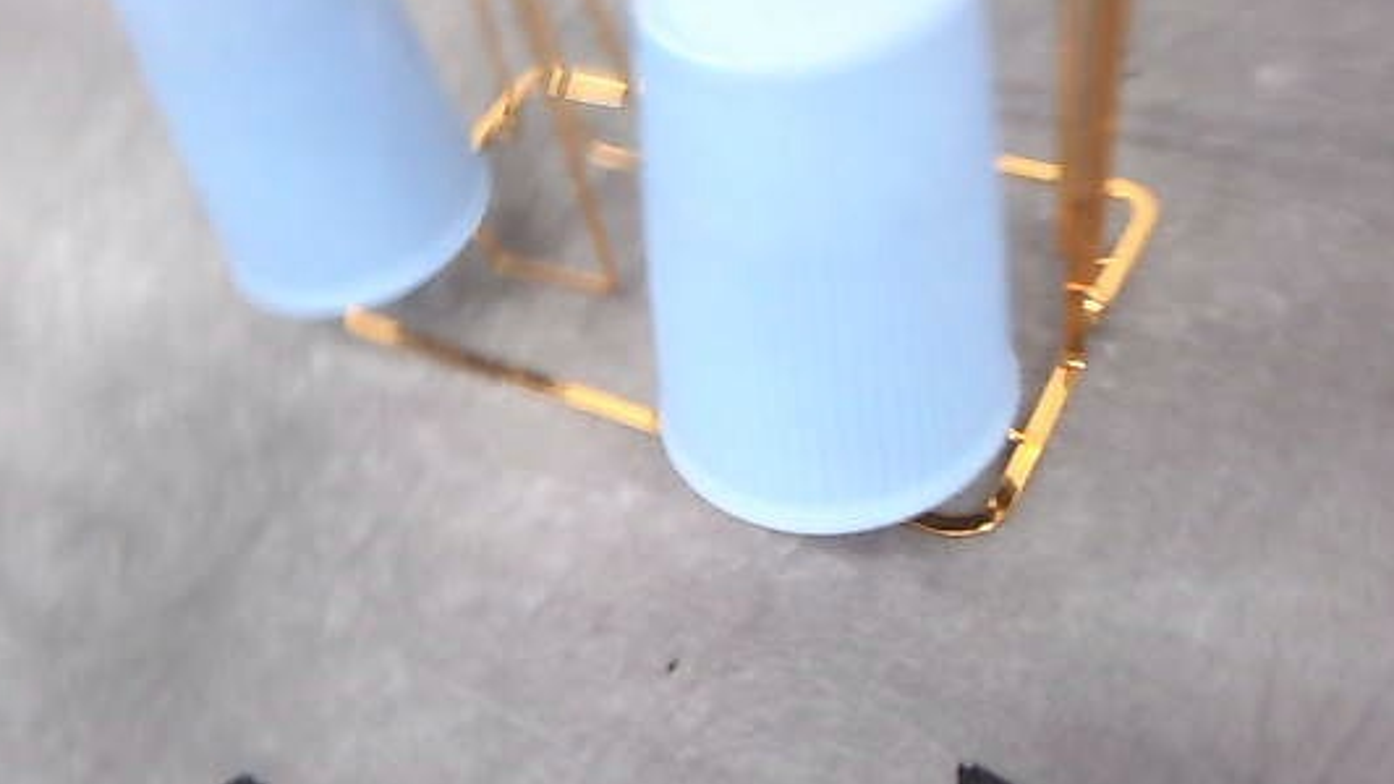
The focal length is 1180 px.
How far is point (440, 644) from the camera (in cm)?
31.6
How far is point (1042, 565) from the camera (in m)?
0.28
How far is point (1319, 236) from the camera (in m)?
0.32
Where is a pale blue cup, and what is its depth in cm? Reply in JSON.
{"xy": [814, 77], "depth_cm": 19.1}
